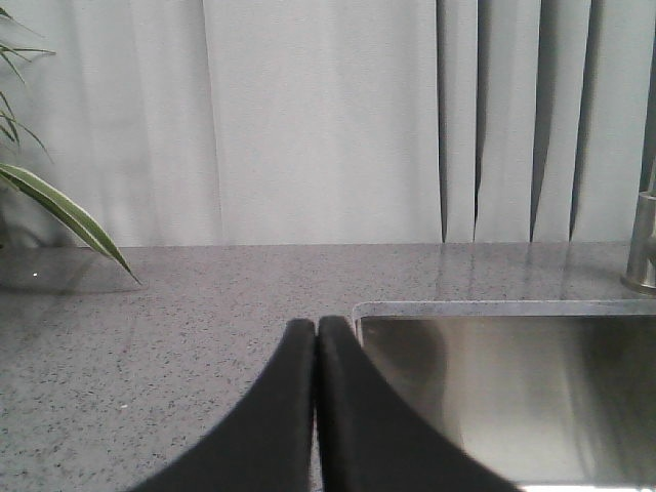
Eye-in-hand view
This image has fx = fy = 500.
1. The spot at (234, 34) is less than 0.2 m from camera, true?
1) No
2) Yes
1
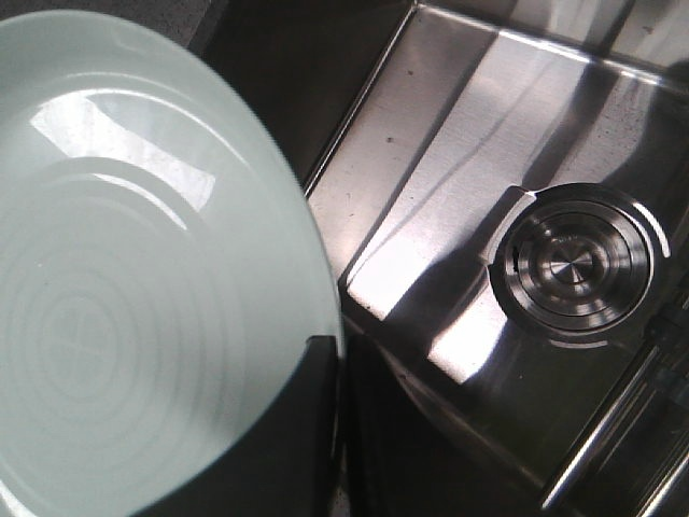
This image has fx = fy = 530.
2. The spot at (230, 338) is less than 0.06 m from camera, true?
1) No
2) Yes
1
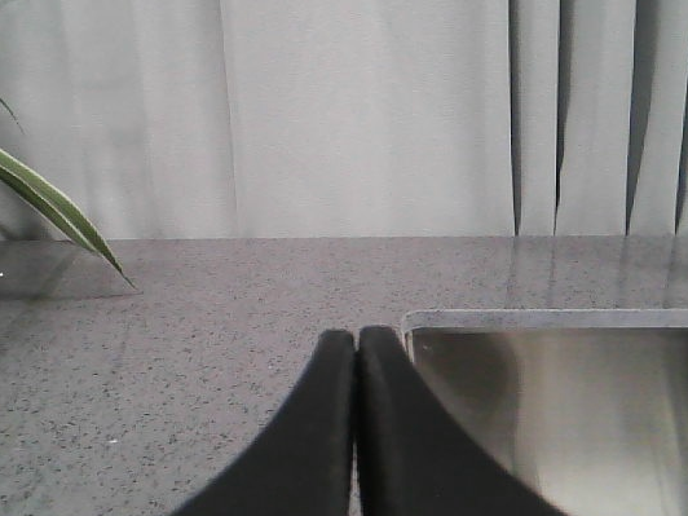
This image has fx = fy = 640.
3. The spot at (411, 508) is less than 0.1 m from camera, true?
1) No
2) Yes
2
